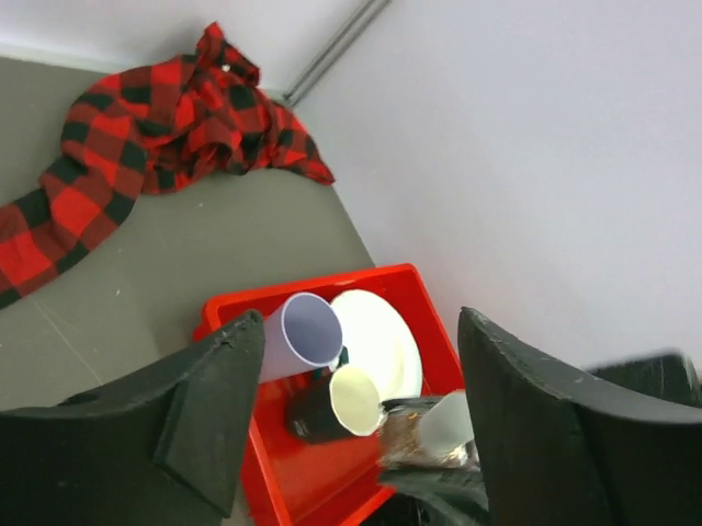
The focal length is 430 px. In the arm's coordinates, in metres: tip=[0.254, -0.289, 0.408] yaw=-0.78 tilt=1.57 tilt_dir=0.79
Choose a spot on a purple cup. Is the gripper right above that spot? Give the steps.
Purple cup: pixel (303, 331)
Spot straight below the gripper: (65, 497)
Gap right in the image ≈ 0.171 m
Gap up in the image ≈ 0.198 m
Image right, in the arm's axes = (cos(yaw), sin(yaw)) = (cos(-0.78), sin(-0.78)) = (0.711, -0.703)
Image up, in the arm's axes = (-sin(yaw), cos(yaw)) = (0.703, 0.711)
Move = gap right · image right + gap up · image up = 0.171 · (0.711, -0.703) + 0.198 · (0.703, 0.711) = (0.261, 0.021) m
New position = tip + move = (0.254, -0.289) + (0.261, 0.021) = (0.515, -0.268) m
Length of the move = √(0.261² + 0.021²) = 0.262 m
Lined up (within 0.02 m)? 0.262 ≥ 0.02, so no
